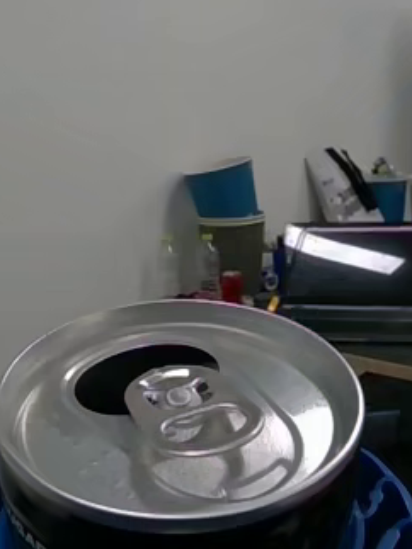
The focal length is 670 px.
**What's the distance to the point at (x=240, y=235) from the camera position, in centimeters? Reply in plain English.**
The z-distance from the camera to the point at (x=240, y=235) is 188.8 centimeters.

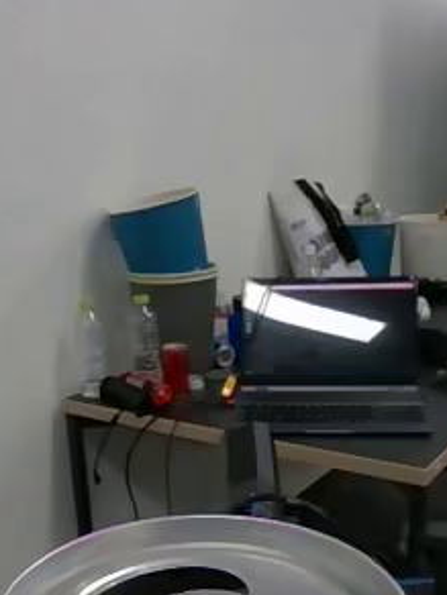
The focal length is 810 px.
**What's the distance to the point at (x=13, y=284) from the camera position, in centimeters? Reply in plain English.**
The z-distance from the camera to the point at (x=13, y=284) is 155.0 centimeters.

